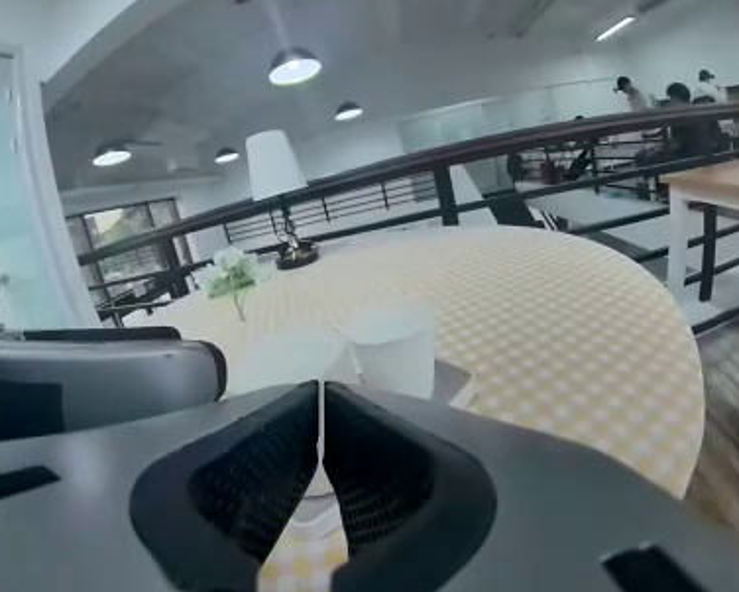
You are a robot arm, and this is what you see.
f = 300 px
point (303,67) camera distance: 82.2 in
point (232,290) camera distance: 26.2 in
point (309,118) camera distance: 189.3 in
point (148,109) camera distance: 132.6 in
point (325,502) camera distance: 6.8 in
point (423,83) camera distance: 173.4 in
